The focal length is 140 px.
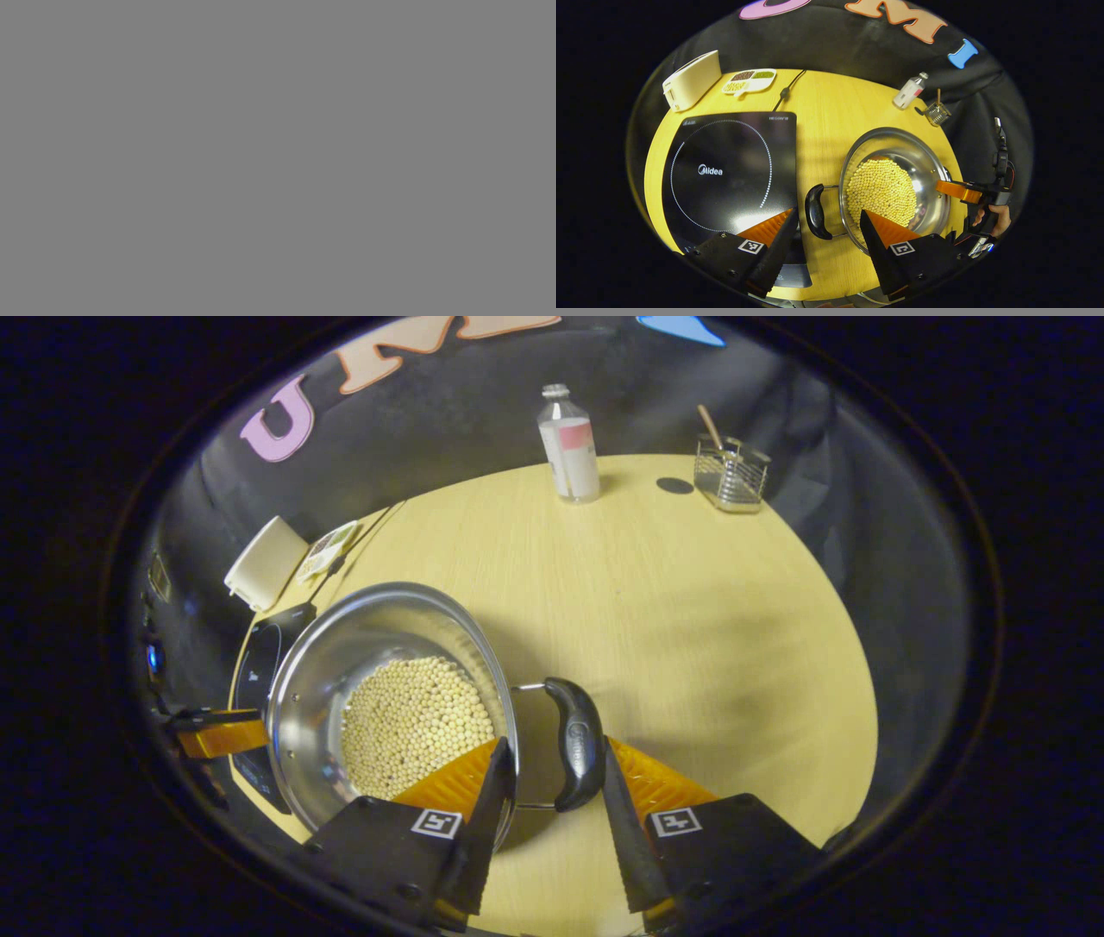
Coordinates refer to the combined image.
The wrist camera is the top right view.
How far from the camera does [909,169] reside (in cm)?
27.0

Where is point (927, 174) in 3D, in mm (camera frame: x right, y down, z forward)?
(222, 49, 254)

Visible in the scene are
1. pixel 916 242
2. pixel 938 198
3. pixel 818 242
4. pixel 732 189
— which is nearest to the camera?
pixel 916 242

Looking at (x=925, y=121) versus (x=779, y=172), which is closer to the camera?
(x=779, y=172)

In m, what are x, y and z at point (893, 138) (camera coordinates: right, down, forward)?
(0.121, -0.038, 0.240)

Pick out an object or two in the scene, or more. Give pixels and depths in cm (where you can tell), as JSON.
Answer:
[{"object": "cable", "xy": [785, 92]}, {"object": "white box", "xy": [690, 79]}, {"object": "black induction cooktop", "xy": [727, 171], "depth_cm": 14.9}, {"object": "steel pot", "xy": [925, 169], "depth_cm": 25.5}]

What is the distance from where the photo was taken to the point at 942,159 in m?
0.365

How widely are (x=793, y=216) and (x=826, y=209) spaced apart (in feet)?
0.302

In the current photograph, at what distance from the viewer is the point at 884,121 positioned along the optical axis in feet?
1.166

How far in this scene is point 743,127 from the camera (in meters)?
0.186

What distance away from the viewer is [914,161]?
26.5 centimetres

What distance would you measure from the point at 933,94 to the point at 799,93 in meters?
0.655

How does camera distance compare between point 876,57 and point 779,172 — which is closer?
point 779,172

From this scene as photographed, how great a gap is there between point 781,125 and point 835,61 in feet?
1.192

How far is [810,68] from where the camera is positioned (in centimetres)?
38.9

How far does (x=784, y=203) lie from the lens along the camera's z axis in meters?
0.156

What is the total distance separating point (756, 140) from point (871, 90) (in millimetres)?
435

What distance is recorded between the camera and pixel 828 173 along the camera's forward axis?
24.2 cm
